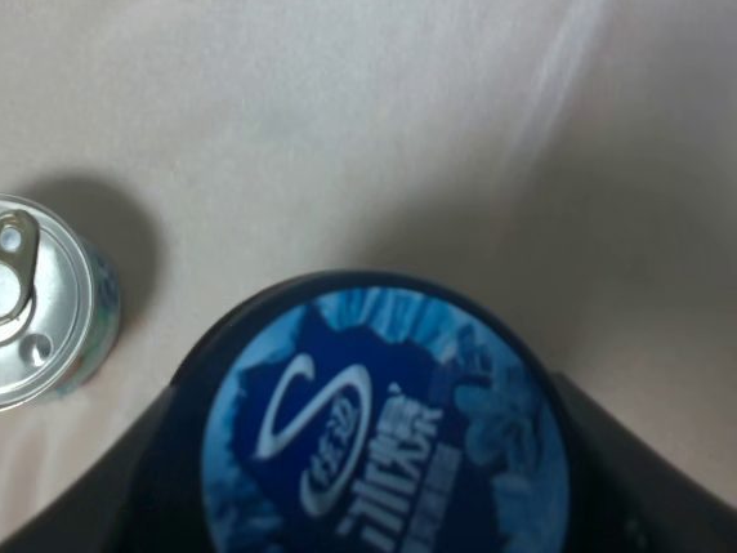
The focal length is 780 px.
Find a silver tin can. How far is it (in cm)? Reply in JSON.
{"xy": [17, 304], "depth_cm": 23.9}
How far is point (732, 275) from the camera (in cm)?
26.7
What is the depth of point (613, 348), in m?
0.27
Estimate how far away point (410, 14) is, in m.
0.29
